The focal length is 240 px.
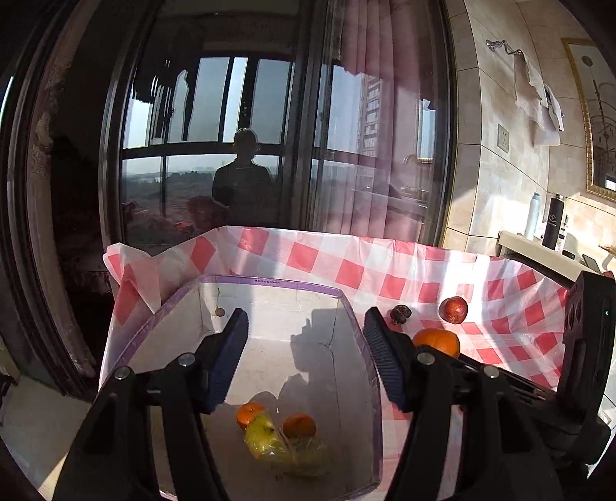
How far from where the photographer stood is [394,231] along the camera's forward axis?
79.3 centimetres

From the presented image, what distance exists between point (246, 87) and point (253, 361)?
622 millimetres

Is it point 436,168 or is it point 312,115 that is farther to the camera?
point 436,168

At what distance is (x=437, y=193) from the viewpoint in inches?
28.30

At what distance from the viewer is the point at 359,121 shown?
586 millimetres

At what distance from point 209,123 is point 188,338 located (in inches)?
20.29

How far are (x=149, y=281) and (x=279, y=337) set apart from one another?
0.242 m

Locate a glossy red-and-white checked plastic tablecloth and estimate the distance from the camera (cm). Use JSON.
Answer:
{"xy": [389, 270], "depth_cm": 51.6}

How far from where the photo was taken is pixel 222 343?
0.083 m

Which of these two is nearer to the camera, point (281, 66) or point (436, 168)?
point (281, 66)

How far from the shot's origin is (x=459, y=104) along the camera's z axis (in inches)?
22.49

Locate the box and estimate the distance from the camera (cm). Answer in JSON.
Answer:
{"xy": [270, 283], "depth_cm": 37.9}

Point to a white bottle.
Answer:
[533,216]

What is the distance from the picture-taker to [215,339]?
0.282ft

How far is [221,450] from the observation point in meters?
0.192

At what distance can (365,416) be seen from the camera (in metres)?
0.183

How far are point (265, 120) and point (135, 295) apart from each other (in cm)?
49.7

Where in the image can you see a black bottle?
(553, 222)

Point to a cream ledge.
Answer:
(539, 247)

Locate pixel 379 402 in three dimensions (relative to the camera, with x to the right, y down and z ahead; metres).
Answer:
(0.063, 0.130, 0.171)

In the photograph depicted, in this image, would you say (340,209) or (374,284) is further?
(340,209)

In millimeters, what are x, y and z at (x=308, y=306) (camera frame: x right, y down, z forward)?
(3, 87, 385)
